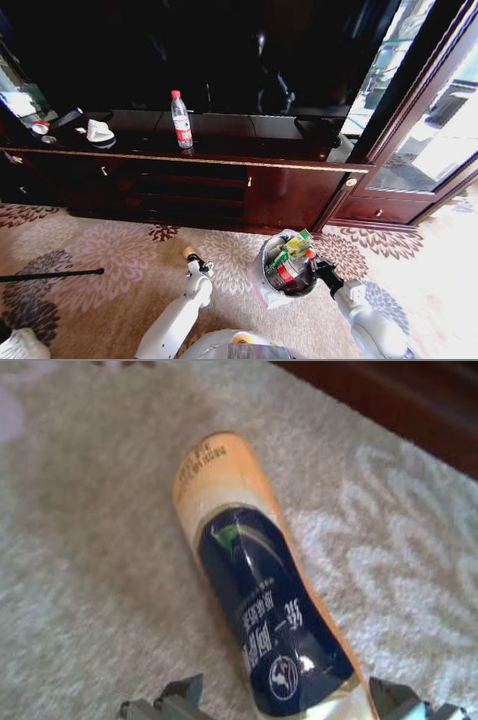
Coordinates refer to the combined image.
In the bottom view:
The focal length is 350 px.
Distance, the spot at [138, 532] to the yellow bottle at pixel [259, 598]?
About 13.4 cm.

does the camera sit more than 10 cm from the yellow bottle at pixel [259, 598]
Yes or no?
Yes.

Depth reading at the spot at [32, 495]?
About 29.8 cm.

Would you say the spot at [393, 544] sits under 60 cm away from the camera? Yes or no?
Yes.

Is the spot at [322, 414] less than 70 cm away from where the picture was taken? Yes or no?
Yes.

which of the spot at [134, 528] and the spot at [271, 650] does the camera see from farther away
The spot at [134, 528].

What depth does the camera see the spot at [138, 532] at?
About 28.8 cm.

